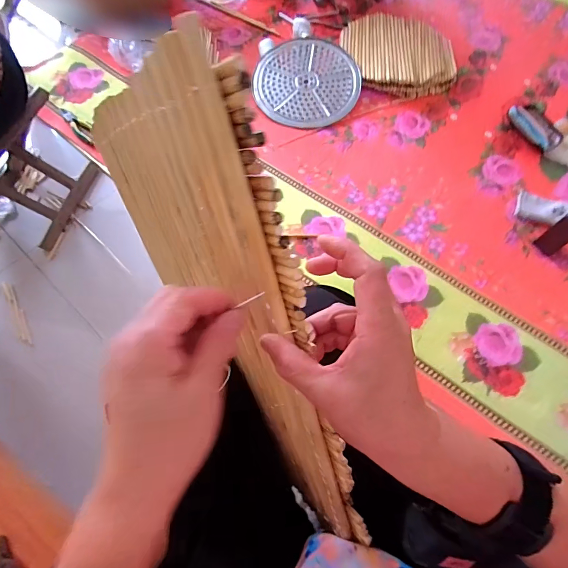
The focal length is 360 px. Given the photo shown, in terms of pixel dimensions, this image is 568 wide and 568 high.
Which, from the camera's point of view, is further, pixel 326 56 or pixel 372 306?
pixel 326 56

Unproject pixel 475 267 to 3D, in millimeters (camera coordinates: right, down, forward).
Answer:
(456, -38, 854)

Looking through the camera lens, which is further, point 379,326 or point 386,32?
point 386,32

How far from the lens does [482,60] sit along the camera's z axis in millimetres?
1164

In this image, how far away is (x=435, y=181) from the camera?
96.2 centimetres

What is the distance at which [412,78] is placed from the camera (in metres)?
1.060

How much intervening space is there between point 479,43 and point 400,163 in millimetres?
611

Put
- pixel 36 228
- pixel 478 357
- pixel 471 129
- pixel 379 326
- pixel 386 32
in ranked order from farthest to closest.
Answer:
pixel 386 32, pixel 471 129, pixel 36 228, pixel 478 357, pixel 379 326

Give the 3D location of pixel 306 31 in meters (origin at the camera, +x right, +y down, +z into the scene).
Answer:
(0.073, -0.822, 1.171)

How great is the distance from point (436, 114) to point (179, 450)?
3.811 ft

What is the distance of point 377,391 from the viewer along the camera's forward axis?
209 mm

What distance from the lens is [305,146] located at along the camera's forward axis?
3.348ft

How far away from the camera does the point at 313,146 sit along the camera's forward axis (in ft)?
3.350

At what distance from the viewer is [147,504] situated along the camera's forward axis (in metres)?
0.188

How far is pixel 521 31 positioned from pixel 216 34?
3.354ft

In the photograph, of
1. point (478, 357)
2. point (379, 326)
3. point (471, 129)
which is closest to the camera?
point (379, 326)

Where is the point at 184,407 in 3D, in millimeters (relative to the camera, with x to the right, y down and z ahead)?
(-53, 66, 190)

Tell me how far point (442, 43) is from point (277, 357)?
4.284 ft

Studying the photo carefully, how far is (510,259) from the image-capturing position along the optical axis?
86.1 centimetres

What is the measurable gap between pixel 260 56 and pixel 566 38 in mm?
1016

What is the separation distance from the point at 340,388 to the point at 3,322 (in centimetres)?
90.9

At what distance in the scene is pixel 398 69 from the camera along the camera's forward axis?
3.556 feet
